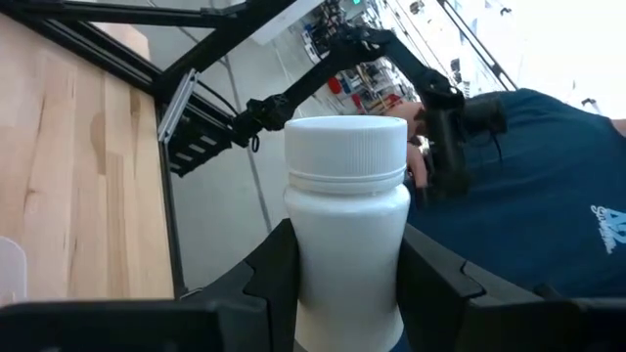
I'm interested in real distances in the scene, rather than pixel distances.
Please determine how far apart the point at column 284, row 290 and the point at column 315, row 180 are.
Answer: Roughly 2.8 cm in a straight line.
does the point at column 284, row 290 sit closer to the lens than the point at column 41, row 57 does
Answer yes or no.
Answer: yes
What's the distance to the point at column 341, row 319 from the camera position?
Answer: The depth is 9.0 cm.
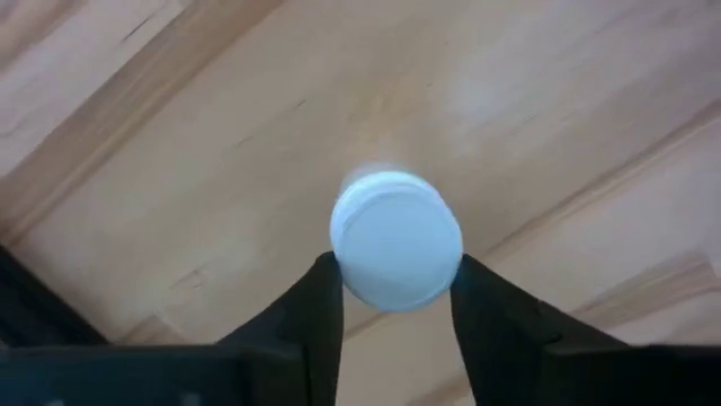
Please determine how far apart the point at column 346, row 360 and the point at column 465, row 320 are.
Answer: Roughly 16.2 cm in a straight line.
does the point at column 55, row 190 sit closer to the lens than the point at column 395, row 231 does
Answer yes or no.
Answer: no
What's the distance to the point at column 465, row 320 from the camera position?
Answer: The depth is 8.9 cm.
